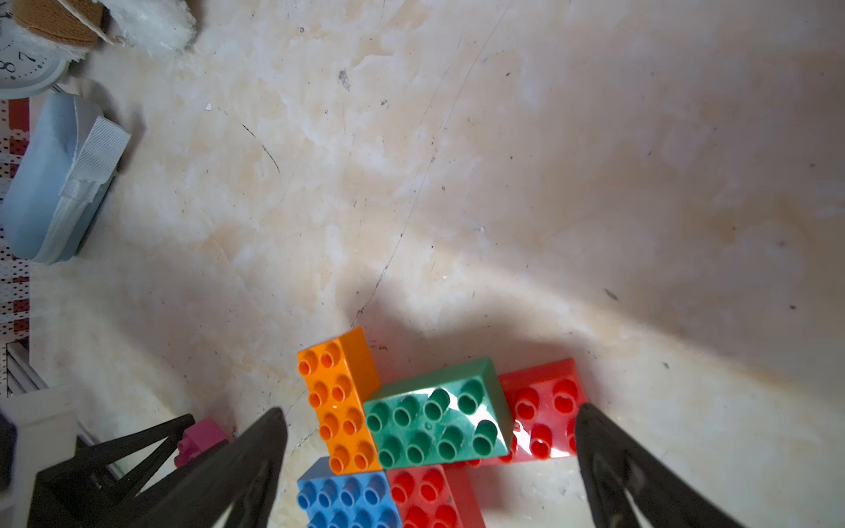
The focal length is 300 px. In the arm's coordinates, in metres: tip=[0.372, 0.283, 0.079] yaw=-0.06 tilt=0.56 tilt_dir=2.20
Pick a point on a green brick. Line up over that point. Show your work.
Green brick: pixel (438, 416)
Spot straight below the gripper: (455, 385)
Gap right in the picture: about -0.006 m
Gap up in the picture: about -0.012 m
Picture right, in the arm's axes = (cos(yaw), sin(yaw)) = (cos(-0.06), sin(-0.06)) = (0.998, -0.060)
Picture up, in the arm's axes = (-sin(yaw), cos(yaw)) = (0.060, 0.998)
Move = gap right * picture right + gap up * picture up = -0.006 * (0.998, -0.060) + (-0.012) * (0.060, 0.998) = (-0.007, -0.012) m
Goal = tip + move = (0.372, 0.283) + (-0.007, -0.012) = (0.365, 0.271) m
Distance to move = sqrt((-0.007)^2 + (-0.012)^2) = 0.014 m
Lined up before moving (within 0.02 m)? 0.014 < 0.02, so yes
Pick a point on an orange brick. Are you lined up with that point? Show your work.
Orange brick: pixel (339, 372)
Spot straight below the gripper: (455, 385)
Gap right in the picture: about -0.061 m
Gap up in the picture: about -0.005 m (measured parallel to the ground, though from here the point appears above the landing spot)
Picture right, in the arm's axes = (cos(yaw), sin(yaw)) = (cos(-0.06), sin(-0.06)) = (0.998, -0.060)
Picture up, in the arm's axes = (-sin(yaw), cos(yaw)) = (0.060, 0.998)
Move = gap right * picture right + gap up * picture up = -0.061 * (0.998, -0.060) + (-0.005) * (0.060, 0.998) = (-0.061, -0.001) m
Goal = tip + move = (0.372, 0.283) + (-0.061, -0.001) = (0.311, 0.282) m
Distance to move = sqrt((-0.061)^2 + (-0.001)^2) = 0.061 m
Lined up (within 0.02 m)? 0.061 >= 0.02, so no
